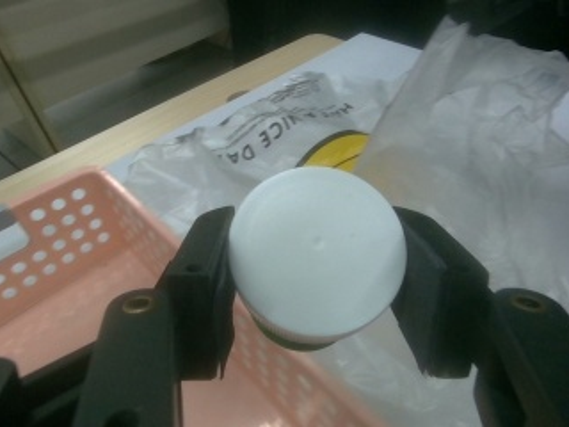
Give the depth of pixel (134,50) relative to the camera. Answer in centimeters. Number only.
151.7

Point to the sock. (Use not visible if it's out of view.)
not visible

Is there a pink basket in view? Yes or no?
yes

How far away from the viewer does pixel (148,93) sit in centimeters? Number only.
179.7

